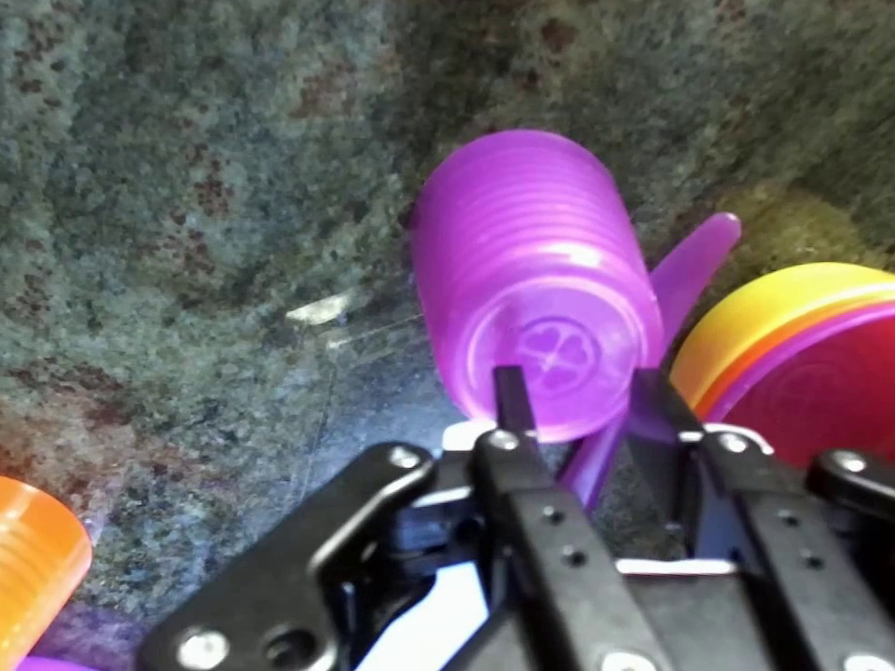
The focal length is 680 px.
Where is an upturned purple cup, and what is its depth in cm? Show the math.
Location: (526, 210)
Edge pixels: (426, 322), (639, 251)
Apparent span = √((639 - 426)² + (322 - 251)²) = 225 px
Real span ≈ 5.8 cm
Distance = focal length · real span / apparent span = 680 · 5.8 / 225 = 17.5 cm
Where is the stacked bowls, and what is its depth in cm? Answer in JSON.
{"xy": [868, 383], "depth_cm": 25.7}
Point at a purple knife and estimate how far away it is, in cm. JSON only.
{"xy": [689, 269], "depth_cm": 25.0}
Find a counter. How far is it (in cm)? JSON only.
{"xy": [207, 280], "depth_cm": 24.7}
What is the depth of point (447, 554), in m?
0.12
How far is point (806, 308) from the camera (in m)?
0.21
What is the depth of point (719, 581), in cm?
9.4
